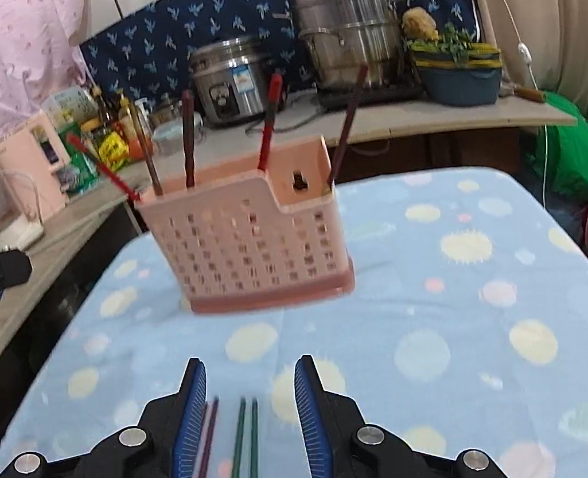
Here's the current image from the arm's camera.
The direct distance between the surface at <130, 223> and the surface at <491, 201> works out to 0.766 m.
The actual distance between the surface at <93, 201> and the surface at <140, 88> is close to 0.765 m.
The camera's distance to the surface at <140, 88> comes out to 1.227 m.
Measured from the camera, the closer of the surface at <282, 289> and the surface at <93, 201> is the surface at <282, 289>.
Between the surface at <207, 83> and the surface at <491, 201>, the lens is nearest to the surface at <491, 201>.
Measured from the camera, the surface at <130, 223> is 0.805 m away.
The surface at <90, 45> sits 1.088 m from the camera.
